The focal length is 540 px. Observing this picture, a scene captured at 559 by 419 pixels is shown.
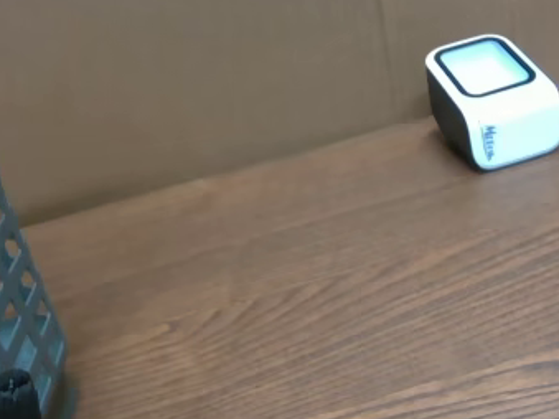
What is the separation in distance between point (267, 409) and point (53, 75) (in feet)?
1.477

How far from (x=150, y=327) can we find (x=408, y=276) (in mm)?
198

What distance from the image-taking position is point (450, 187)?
476 millimetres

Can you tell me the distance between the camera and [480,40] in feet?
1.723

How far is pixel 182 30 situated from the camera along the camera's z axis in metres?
0.577

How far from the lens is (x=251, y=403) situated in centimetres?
32.2

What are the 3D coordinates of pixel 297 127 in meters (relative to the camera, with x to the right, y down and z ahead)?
(0.022, -0.096, 0.635)

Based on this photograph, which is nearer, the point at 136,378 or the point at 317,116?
the point at 136,378

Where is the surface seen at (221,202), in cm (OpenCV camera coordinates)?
(-6.0, -0.8, 56.8)

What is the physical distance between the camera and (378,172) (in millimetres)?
537

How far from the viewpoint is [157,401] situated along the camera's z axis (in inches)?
13.58

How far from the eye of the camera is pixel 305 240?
18.28 inches

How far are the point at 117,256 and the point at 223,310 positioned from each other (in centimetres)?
16.5

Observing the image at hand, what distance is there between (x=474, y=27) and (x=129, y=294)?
1.515 ft

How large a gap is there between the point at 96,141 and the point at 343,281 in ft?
1.215

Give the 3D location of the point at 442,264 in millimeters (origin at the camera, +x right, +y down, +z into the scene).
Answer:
(120, 41, 387)

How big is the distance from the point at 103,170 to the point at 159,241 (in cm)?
16.8

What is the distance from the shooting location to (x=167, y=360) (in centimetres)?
37.7

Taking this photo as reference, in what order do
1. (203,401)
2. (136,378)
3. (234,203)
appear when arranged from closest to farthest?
(203,401) → (136,378) → (234,203)

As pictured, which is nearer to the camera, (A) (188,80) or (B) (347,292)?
(B) (347,292)

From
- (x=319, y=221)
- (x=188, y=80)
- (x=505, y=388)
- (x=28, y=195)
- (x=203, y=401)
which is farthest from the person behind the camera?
(x=28, y=195)

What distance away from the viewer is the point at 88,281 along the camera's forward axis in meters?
0.499
